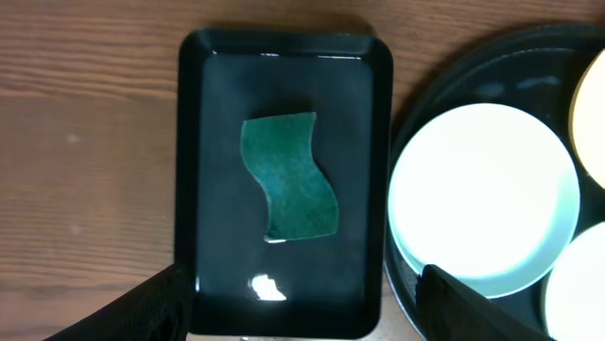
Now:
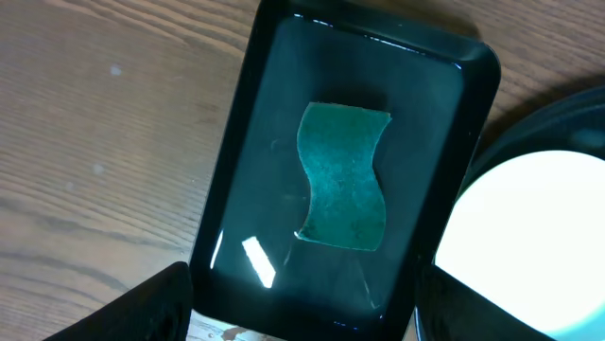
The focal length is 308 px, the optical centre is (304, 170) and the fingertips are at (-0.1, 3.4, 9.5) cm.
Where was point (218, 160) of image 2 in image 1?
[177, 191]
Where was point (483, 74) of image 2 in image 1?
[380, 61]
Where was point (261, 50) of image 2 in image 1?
[193, 88]
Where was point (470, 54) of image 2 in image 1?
[365, 48]
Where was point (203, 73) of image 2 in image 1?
[149, 120]
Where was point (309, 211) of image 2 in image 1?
[269, 214]
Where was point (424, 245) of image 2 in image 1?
[378, 216]
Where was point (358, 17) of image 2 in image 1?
[266, 41]
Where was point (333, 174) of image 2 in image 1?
[280, 176]
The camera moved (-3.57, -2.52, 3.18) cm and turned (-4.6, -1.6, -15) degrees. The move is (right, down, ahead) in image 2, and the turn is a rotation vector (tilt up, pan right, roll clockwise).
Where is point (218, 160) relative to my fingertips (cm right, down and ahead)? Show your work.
Same point in image 1: (177, 191)
Lens distortion: small
With the camera's turn undone = (177, 191) rotated by (4.6, 1.6, 15) degrees = (189, 134)
Disparity in x = 189 - 218 = -29 px
Pixels from centre = 189 - 304 = -115 px
Depth = (focal length · move right - pixels from centre · move ahead) / disparity = (308 · (-3.57) - (-115) · 3.18) / (-29) = (-1099.56 - (-365.7)) / (-29) = -733.86 / (-29) = 25.3 cm
Right of the camera = (x - centre x) · depth / focal length = (218 - 304) · 25.3 / 308 = -7.1 cm
Down from the camera = (y - centre y) · depth / focal length = (160 - 170) · 25.3 / 308 = -0.8 cm
Offset = (right, down, depth) - fingertips = (-7.1, -0.8, 25.3) - (-0.1, 3.4, 9.5) = (-7.0, -4.2, 15.8) cm
Between the fingers? no
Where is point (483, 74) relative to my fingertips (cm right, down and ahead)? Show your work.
Same point in image 1: (380, 61)
Lens distortion: small
With the camera's turn undone = (380, 61) rotated by (4.6, 1.6, 15) degrees = (422, 57)
Disparity in x = 422 - 483 = -61 px
Pixels from centre = 422 - 304 = 118 px
Depth = (focal length · move right - pixels from centre · move ahead) / disparity = (308 · (-3.57) - 118 · 3.18) / (-61) = (-1099.56 - 375.24) / (-61) = -1474.8 / (-61) = 24.2 cm
Right of the camera ≈ 14.2 cm
Down from the camera ≈ -7.7 cm
Offset = (right, down, depth) - fingertips = (14.2, -7.7, 24.2) - (-0.1, 3.4, 9.5) = (14.3, -11.1, 14.7) cm
Between the fingers? no
